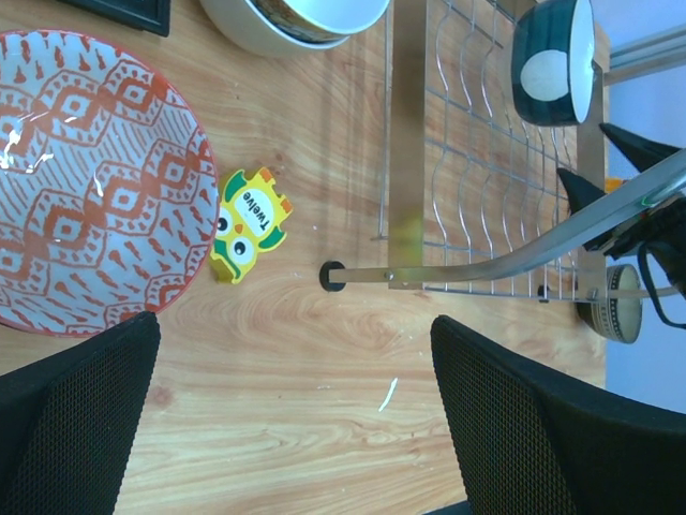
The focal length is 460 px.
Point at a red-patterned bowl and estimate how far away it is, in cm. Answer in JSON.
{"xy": [54, 171], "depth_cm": 21.3}
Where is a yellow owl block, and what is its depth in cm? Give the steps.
Position in the image: (256, 209)
Endpoints: (243, 277), (262, 168)
Size in pixels = sqrt((262 - 243)^2 + (277 - 168)^2) = 111 px
Actual size: about 7.1 cm
Distance from the camera = focal length * actual size / size in pixels = 460 * 7.1 / 111 = 29.4 cm
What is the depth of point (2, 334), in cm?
21.8
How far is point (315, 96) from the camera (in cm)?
35.2
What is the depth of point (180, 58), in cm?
28.1
